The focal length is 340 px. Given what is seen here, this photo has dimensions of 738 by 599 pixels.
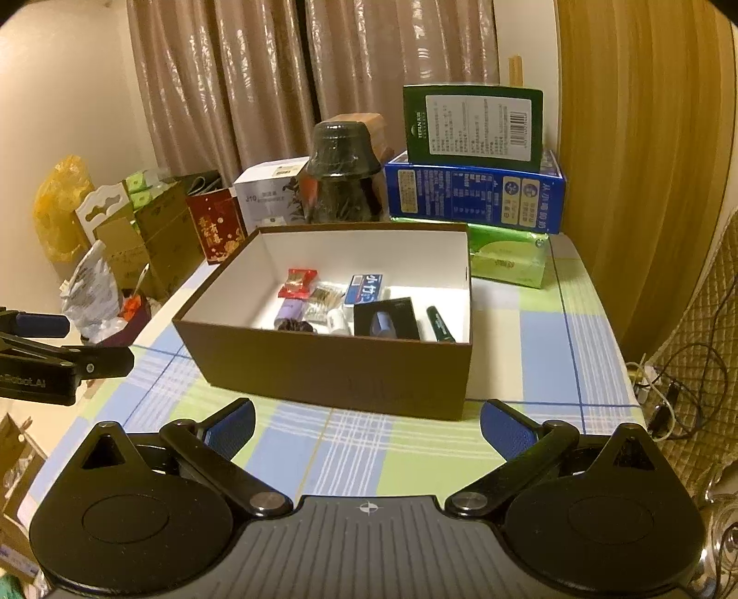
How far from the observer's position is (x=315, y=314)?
0.502 metres

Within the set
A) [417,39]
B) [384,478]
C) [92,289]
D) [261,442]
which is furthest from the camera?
[417,39]

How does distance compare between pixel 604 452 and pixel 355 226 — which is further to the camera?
pixel 355 226

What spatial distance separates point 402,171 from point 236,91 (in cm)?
132.7

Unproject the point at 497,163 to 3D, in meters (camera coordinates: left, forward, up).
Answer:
(-0.187, 0.438, 0.225)

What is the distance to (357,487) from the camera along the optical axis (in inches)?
12.32

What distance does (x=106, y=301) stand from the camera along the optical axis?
1.004 m

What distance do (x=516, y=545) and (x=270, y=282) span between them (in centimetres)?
59.6

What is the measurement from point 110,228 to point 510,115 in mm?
1324

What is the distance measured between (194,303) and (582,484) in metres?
0.446

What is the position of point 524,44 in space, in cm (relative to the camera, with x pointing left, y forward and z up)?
(-41.4, 62.7, 72.9)

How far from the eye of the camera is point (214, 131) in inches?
54.88

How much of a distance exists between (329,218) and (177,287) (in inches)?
39.70

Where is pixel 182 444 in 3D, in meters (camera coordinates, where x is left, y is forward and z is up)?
(0.046, 0.073, -0.031)

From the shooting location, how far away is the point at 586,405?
1.127 ft

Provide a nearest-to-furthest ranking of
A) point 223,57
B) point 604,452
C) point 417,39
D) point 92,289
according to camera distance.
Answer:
1. point 604,452
2. point 92,289
3. point 417,39
4. point 223,57

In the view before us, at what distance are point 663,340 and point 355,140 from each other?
93.5 centimetres

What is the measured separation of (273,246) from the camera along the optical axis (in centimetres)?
56.0

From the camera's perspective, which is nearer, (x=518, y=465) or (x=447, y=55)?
(x=518, y=465)

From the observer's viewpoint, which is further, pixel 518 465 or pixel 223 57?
pixel 223 57

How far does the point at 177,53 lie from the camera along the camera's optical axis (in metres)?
1.179

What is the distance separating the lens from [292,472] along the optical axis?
33.2cm

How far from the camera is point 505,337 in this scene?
44.7cm
